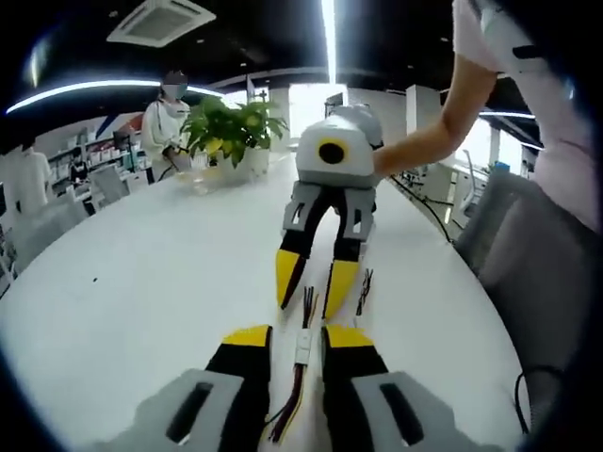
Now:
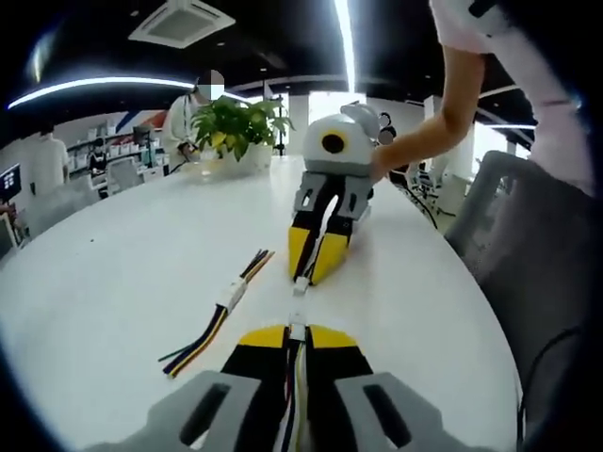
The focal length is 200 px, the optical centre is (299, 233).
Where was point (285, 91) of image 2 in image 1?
[264, 85]
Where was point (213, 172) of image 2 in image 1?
[207, 180]
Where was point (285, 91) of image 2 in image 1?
[265, 85]
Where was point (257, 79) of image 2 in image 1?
[237, 74]
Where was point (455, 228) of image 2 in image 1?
[464, 238]
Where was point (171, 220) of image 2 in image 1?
[181, 248]
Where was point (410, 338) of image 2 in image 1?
[449, 351]
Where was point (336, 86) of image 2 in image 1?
[317, 78]
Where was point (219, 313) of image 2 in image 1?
[296, 367]
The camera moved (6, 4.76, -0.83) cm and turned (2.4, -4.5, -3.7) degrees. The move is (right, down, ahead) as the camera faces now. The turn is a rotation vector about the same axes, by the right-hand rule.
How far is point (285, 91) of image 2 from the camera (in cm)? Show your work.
Match in image 1: (265, 85)
Lens distortion: too large to triangulate
Estimated depth ≈ 466.9 cm
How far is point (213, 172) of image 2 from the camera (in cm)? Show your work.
Match in image 1: (207, 180)
Lens distortion: too large to triangulate
Estimated depth ≈ 64.2 cm
